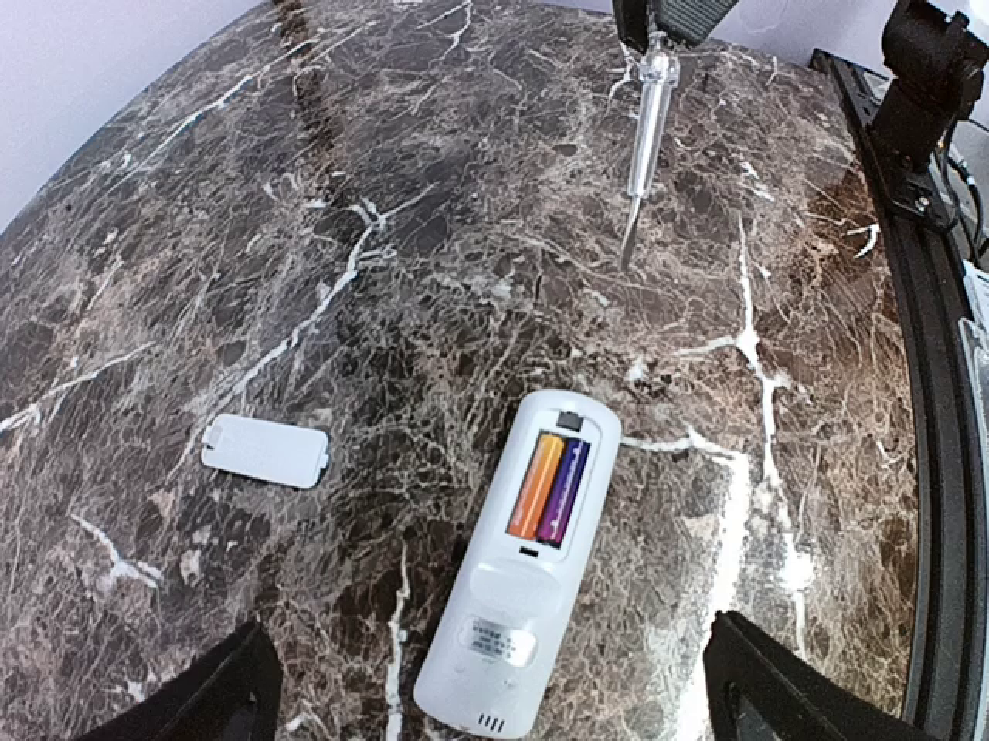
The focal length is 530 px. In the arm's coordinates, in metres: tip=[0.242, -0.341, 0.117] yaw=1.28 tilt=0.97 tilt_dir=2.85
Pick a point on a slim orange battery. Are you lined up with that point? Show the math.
Slim orange battery: pixel (533, 494)
Spot straight below the gripper: (493, 659)
Gap right in the image ≈ 0.016 m
Gap up in the image ≈ 0.062 m
Image right, in the arm's axes = (cos(yaw), sin(yaw)) = (cos(1.28), sin(1.28)) = (0.287, 0.958)
Image up, in the arm's axes = (-sin(yaw), cos(yaw)) = (-0.958, 0.287)
Move = gap right × image right + gap up × image up = 0.016 × (0.287, 0.958) + 0.062 × (-0.958, 0.287) = (-0.055, 0.033) m
Target = tip + move = (0.242, -0.341) + (-0.055, 0.033) = (0.187, -0.308) m
Distance to move = √((-0.055)² + 0.033²) = 0.064 m
Lined up (within 0.02 m)? 0.064 ≥ 0.02, so no
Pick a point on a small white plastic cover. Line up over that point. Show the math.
Small white plastic cover: pixel (269, 451)
Spot straight below the gripper: (493, 659)
Gap right in the image ≈ -0.100 m
Gap up in the image ≈ 0.086 m
Image right, in the arm's axes = (cos(yaw), sin(yaw)) = (cos(1.28), sin(1.28)) = (0.287, 0.958)
Image up, in the arm's axes = (-sin(yaw), cos(yaw)) = (-0.958, 0.287)
Move = gap right × image right + gap up × image up = -0.100 × (0.287, 0.958) + 0.086 × (-0.958, 0.287) = (-0.111, -0.071) m
Target = tip + move = (0.242, -0.341) + (-0.111, -0.071) = (0.131, -0.412) m
Distance to move = √((-0.111)² + (-0.071)²) = 0.132 m
Lined up to begin with (within 0.02 m)? 0.132 ≥ 0.02, so no
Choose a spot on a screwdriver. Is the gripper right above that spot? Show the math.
Screwdriver: pixel (660, 65)
Spot straight below the gripper: (493, 659)
Gap right in the image ≈ 0.050 m
Gap up in the image ≈ 0.137 m
Image right, in the arm's axes = (cos(yaw), sin(yaw)) = (cos(1.28), sin(1.28)) = (0.287, 0.958)
Image up, in the arm's axes = (-sin(yaw), cos(yaw)) = (-0.958, 0.287)
Move = gap right × image right + gap up × image up = 0.050 × (0.287, 0.958) + 0.137 × (-0.958, 0.287) = (-0.117, 0.087) m
Target = tip + move = (0.242, -0.341) + (-0.117, 0.087) = (0.125, -0.254) m
Distance to move = √((-0.117)² + 0.087²) = 0.146 m
Lined up (within 0.02 m)? 0.146 ≥ 0.02, so no
